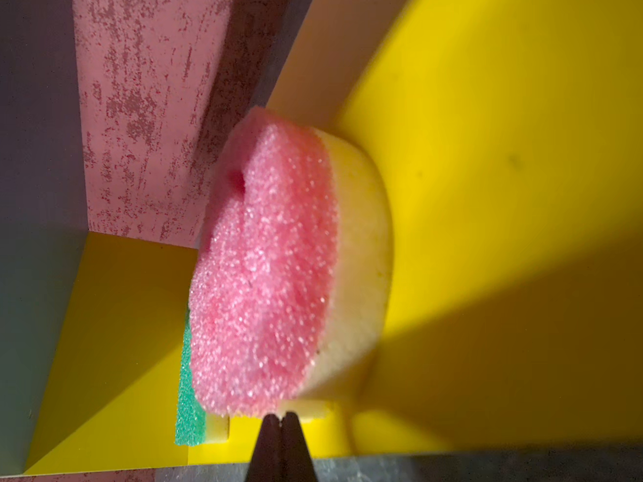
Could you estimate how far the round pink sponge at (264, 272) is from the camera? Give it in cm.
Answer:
Approx. 8.4 centimeters.
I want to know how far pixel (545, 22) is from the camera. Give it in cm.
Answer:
Approx. 6.7 centimeters.
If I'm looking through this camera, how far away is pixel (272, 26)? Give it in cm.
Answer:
Approx. 31.1 centimeters.
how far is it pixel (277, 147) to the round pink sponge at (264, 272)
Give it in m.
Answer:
Approx. 0.033 meters.
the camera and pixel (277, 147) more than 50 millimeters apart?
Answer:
Yes.
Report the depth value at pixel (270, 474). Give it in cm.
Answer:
Approx. 6.9 centimeters.
